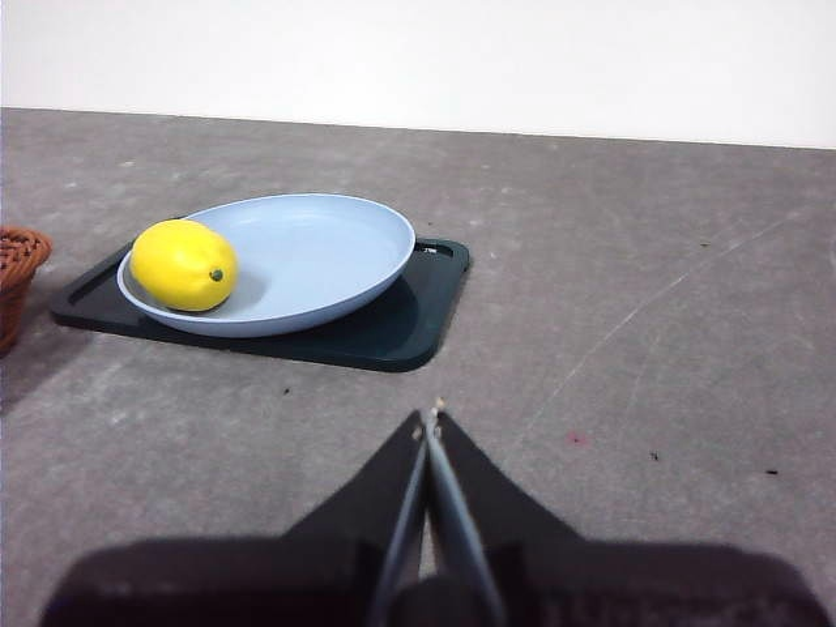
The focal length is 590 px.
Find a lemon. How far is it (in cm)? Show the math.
Position in the image: (184, 264)
Edges: (139, 237), (230, 293)
Size in the image = √((230 - 139)² + (293 - 237)²) = 107 px
True size ≈ 6.5 cm
Depth = focal length · true size / size in the image = 590 · 6.5 / 107 = 35.8 cm
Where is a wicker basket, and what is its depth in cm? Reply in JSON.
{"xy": [24, 247], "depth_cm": 34.4}
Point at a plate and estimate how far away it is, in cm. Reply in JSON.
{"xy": [320, 255], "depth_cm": 45.1}
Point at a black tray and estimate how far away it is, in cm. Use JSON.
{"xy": [393, 336], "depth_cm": 36.6}
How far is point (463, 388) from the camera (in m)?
0.333
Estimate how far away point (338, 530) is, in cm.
8.1
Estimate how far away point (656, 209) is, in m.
0.538
